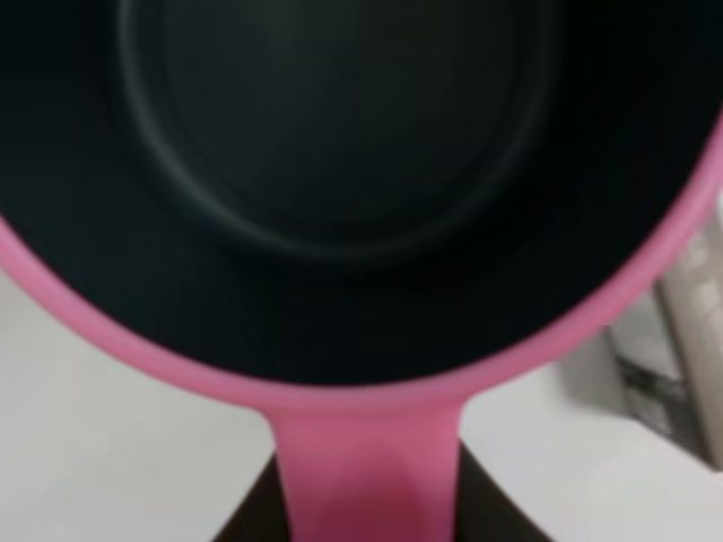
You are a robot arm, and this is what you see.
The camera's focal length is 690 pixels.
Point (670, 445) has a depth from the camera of 12.6 inches.
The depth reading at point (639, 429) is 12.4 inches.
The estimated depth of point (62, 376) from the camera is 11.3 inches.
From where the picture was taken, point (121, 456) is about 11.5 inches away.
